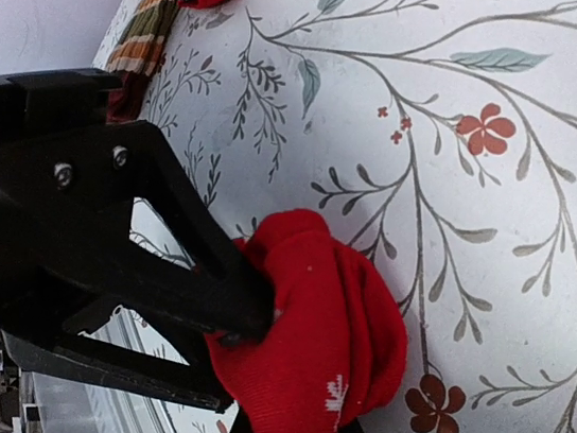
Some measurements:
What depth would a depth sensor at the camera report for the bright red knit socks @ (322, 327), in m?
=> I'd estimate 0.076 meters.
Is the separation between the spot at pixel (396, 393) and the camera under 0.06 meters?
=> No.
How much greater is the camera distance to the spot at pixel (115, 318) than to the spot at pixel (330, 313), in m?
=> I'd say 0.151 meters.
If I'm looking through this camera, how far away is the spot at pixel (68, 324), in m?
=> About 0.101 meters.
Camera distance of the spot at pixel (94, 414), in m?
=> It's roughly 0.243 meters from the lens.
